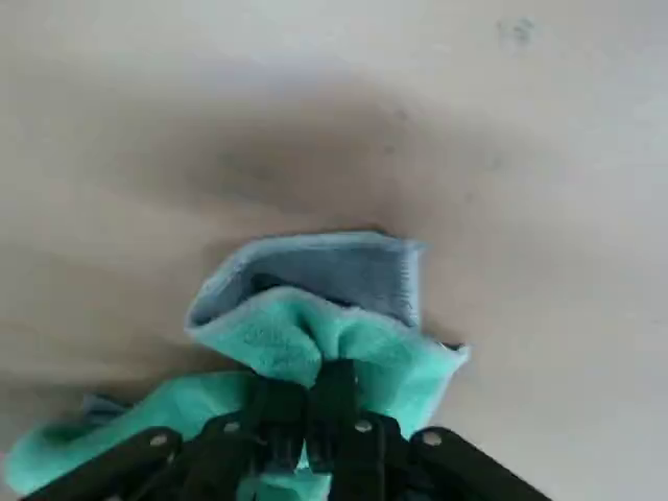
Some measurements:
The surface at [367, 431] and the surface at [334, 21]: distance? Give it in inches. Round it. 4
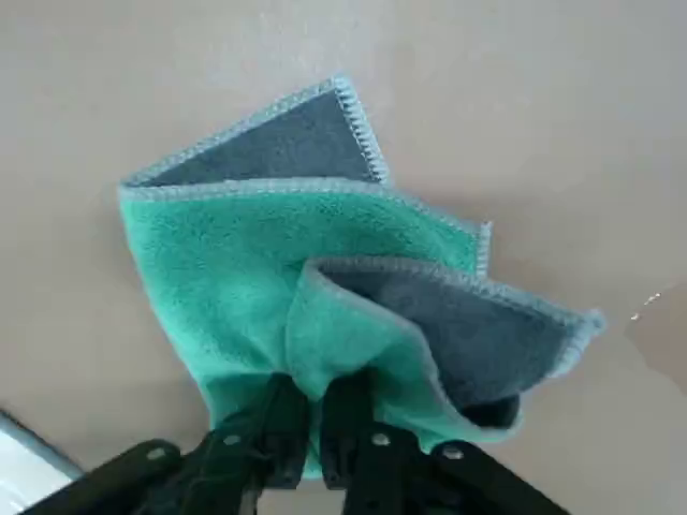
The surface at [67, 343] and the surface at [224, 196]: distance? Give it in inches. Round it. 4
